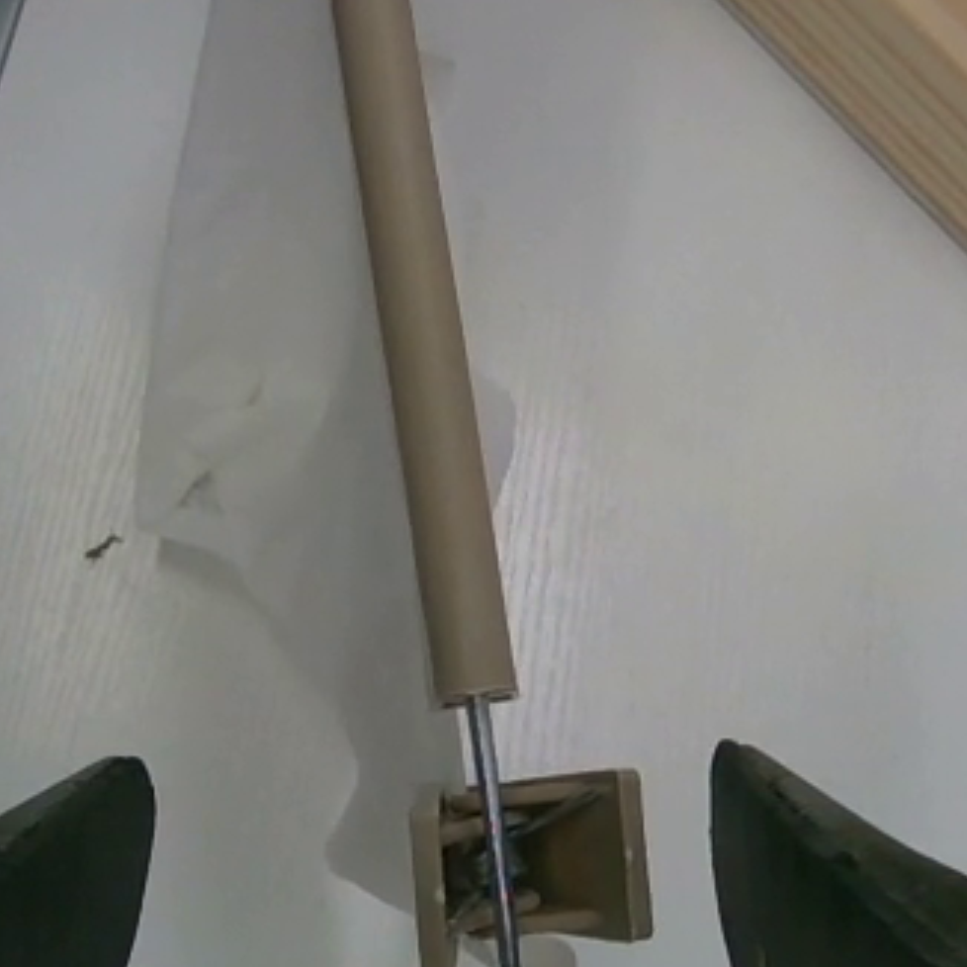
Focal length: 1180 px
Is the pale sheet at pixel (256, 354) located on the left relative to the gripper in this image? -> yep
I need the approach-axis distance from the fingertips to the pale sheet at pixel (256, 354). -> approximately 23.0 cm
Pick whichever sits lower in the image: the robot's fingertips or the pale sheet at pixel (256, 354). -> the robot's fingertips
